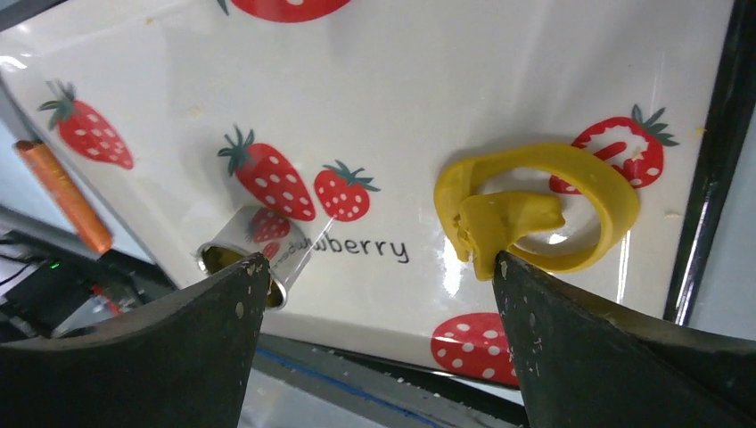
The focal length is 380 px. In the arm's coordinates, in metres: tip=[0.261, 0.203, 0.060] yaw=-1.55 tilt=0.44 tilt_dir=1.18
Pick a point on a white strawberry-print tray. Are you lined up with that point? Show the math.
White strawberry-print tray: pixel (300, 106)
Spot straight below the gripper: (418, 193)
Error right in the image ≈ -0.058 m
Error up in the image ≈ 0.034 m
Image right, in the arm's axes = (cos(yaw), sin(yaw)) = (cos(-1.55), sin(-1.55)) = (0.021, -1.000)
Image up, in the arm's axes = (-sin(yaw), cos(yaw)) = (1.000, 0.021)
Move = error right × image right + error up × image up = -0.058 × (0.021, -1.000) + 0.034 × (1.000, 0.021) = (0.033, 0.059) m
Target = tip + move = (0.261, 0.203) + (0.033, 0.059) = (0.294, 0.262) m
Length of the move = √(0.033² + 0.059²) = 0.068 m
Lined up (within 0.02 m)? 0.068 ≥ 0.02, so no
